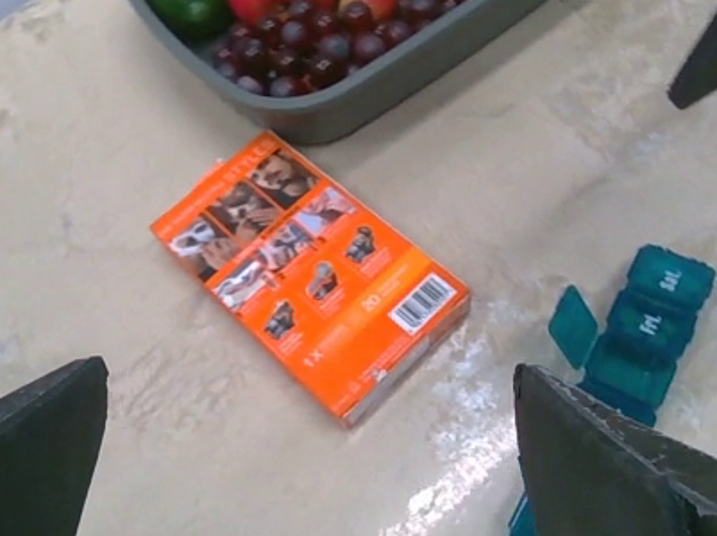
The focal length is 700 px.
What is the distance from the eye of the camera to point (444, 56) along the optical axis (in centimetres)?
45.3

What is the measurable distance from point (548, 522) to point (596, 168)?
34.0 cm

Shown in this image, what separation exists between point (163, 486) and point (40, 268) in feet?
0.580

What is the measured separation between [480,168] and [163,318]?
0.710 feet

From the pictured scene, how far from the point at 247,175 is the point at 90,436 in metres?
0.309

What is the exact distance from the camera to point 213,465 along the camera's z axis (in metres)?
0.373

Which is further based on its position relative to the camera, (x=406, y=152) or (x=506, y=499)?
(x=406, y=152)

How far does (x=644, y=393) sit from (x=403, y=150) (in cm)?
21.0

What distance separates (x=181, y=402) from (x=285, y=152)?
0.539ft

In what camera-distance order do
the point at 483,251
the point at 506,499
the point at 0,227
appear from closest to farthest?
the point at 506,499 → the point at 483,251 → the point at 0,227

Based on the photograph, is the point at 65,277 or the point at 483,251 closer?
the point at 483,251

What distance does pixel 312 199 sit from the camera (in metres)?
0.417

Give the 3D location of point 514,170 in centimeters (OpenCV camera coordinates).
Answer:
(9.7, -6.1, 43.5)

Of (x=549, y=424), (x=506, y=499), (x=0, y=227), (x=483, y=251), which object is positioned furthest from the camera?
(x=0, y=227)

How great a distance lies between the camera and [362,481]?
35.9 cm

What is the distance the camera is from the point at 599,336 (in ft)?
1.171

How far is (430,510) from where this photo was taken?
0.347m

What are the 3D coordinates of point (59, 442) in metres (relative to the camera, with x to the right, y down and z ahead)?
(-0.052, 0.031, 0.121)

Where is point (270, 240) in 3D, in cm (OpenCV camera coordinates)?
(-5.1, -1.6, 40.6)

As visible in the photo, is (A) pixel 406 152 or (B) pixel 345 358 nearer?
(B) pixel 345 358

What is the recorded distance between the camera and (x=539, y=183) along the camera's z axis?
428 millimetres

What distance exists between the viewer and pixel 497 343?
1.256 feet

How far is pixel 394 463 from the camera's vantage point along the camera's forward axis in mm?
360
